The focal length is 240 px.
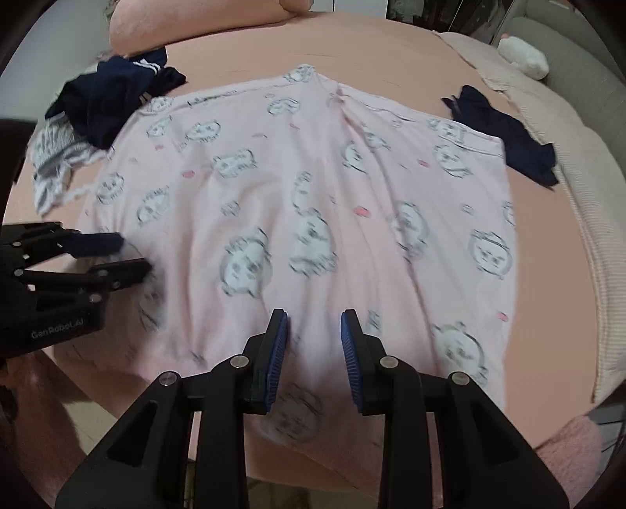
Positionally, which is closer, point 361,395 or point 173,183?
point 361,395

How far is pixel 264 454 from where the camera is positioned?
90 millimetres

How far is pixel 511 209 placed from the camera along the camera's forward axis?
0.462 ft

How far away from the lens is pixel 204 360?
104mm

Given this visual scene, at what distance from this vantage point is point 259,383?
7.0 cm

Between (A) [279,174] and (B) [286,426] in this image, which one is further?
(A) [279,174]

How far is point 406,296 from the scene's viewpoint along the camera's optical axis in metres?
0.112

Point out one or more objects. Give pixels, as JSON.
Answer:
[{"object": "white plush toy", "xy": [522, 56]}, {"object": "pink pillow", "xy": [187, 23]}]

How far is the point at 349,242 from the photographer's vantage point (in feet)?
0.416

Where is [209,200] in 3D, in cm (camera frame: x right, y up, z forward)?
(-6.4, 3.9, 14.1)

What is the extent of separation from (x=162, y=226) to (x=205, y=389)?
11.1 centimetres

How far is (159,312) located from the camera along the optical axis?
0.114 metres

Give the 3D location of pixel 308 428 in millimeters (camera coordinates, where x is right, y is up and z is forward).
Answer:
(-1, -79, 94)

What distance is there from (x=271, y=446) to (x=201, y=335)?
0.066m

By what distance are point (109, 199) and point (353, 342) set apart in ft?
0.702

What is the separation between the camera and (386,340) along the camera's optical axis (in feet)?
0.346

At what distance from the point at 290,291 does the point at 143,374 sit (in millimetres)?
101

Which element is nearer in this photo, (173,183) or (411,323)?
(411,323)
